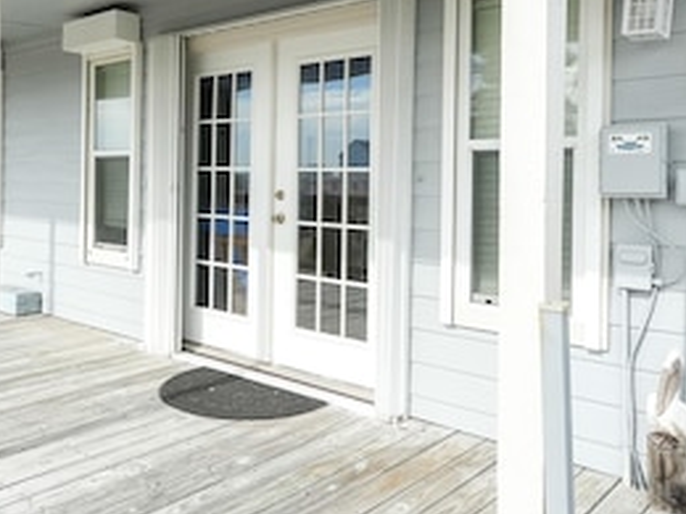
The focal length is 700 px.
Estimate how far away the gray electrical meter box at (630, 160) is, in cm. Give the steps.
Edge pixels: (634, 122), (634, 200)
Physical span ≈ 28.6 cm
Span in pixels = 200 - 122 = 78 px
Depth = focal length · physical span / span in pixels = 700 · 28.6 / 78 = 256.7 cm
